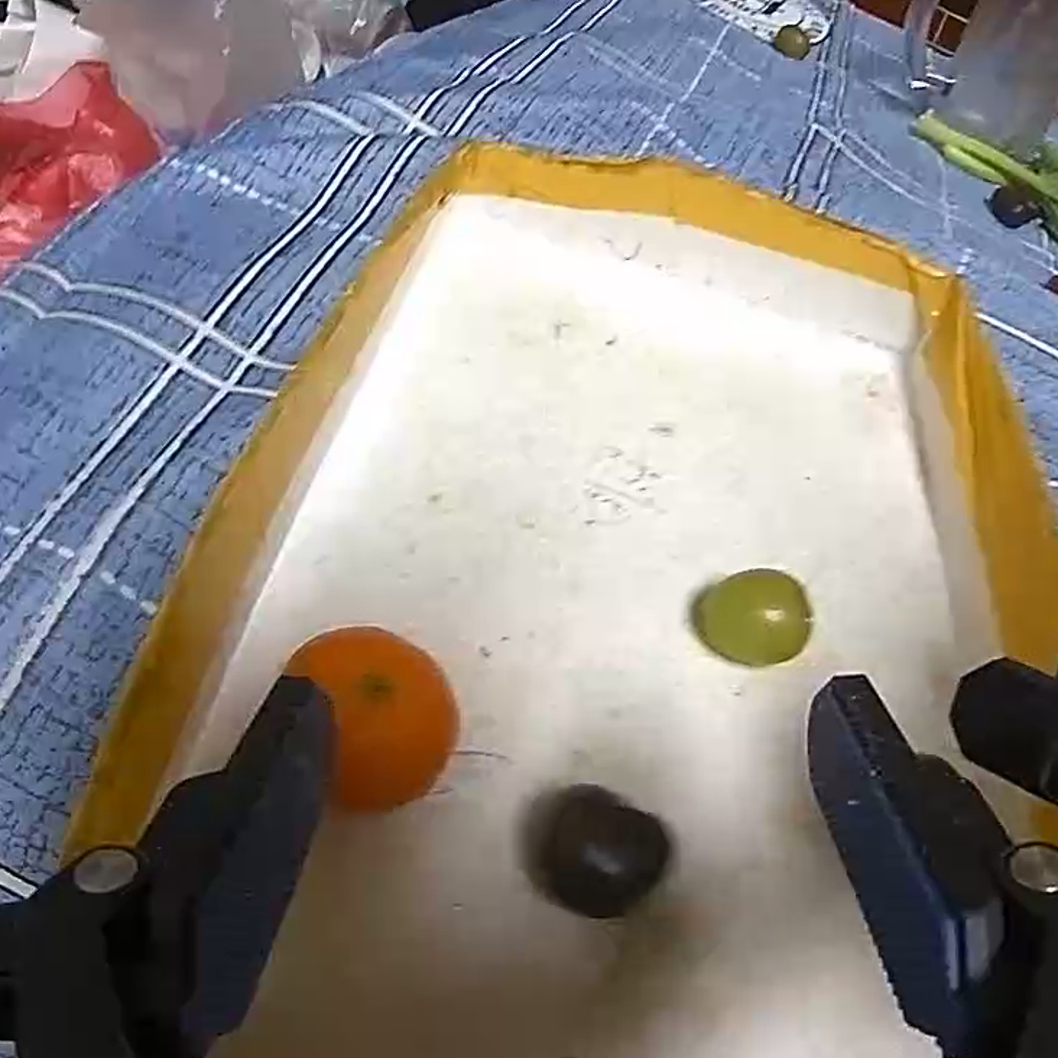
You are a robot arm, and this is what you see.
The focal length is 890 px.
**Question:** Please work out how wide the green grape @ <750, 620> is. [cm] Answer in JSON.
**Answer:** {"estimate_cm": 2.9}

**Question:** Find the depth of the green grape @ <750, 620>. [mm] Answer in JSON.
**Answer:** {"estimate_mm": 206}

